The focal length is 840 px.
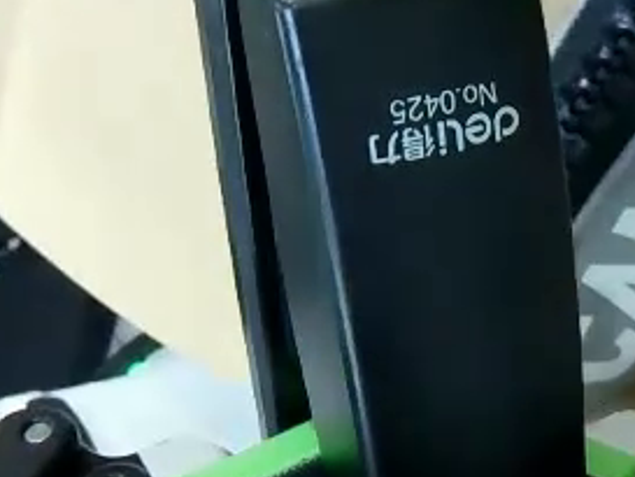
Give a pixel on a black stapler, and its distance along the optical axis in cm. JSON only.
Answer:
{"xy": [417, 194], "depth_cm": 9.1}

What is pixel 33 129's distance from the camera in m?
0.329

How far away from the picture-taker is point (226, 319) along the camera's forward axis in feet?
0.902

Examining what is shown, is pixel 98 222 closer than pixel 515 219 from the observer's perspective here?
No

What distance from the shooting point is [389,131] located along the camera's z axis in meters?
0.088

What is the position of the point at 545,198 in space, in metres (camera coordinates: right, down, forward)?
(0.026, -0.004, 0.095)

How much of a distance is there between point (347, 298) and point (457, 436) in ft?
0.076

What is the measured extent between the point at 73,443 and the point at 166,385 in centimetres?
40.7

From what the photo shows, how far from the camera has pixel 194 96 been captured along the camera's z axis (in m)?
0.273

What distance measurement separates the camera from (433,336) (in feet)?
0.313

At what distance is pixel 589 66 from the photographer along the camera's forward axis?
0.176m

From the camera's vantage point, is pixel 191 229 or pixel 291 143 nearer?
pixel 291 143

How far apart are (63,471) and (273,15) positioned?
0.070 meters

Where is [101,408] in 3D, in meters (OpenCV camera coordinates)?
(-0.125, 0.100, 0.479)

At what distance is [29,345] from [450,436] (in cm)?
191.0

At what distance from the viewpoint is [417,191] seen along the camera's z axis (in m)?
0.091

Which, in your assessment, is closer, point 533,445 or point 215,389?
point 533,445

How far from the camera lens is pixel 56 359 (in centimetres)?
192.8
